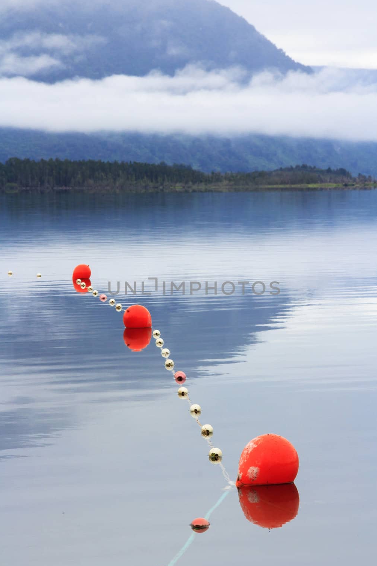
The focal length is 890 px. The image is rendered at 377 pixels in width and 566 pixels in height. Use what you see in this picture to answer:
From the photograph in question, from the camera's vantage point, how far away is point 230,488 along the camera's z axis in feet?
30.5

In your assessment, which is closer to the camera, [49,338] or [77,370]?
[77,370]

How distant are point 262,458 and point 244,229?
1961 inches

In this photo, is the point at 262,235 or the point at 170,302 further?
the point at 262,235

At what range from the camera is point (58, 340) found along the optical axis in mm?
18212

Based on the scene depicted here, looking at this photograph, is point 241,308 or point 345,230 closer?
point 241,308

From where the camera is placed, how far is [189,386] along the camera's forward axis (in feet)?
45.3

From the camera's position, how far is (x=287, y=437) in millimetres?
11019

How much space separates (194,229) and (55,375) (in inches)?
1766

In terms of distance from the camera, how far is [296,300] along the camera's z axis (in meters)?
23.8

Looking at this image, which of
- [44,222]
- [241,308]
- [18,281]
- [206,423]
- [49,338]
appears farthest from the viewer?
[44,222]

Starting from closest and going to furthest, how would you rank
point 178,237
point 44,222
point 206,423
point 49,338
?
point 206,423 → point 49,338 → point 178,237 → point 44,222

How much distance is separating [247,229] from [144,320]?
39.6 metres

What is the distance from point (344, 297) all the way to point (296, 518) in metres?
15.7

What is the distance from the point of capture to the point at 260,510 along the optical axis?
28.7 feet

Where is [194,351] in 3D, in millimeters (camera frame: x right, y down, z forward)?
(113, 1297, 16792)

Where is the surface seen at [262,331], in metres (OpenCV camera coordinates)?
(1.60, 1.04, 19.07)

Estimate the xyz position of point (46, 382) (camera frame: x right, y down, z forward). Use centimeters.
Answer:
(-227, 159, 1415)

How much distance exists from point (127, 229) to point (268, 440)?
50.6m

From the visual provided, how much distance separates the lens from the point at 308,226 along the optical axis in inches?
2514

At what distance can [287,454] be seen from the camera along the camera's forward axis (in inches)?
366

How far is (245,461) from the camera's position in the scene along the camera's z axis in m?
9.35

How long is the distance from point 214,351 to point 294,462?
753 cm
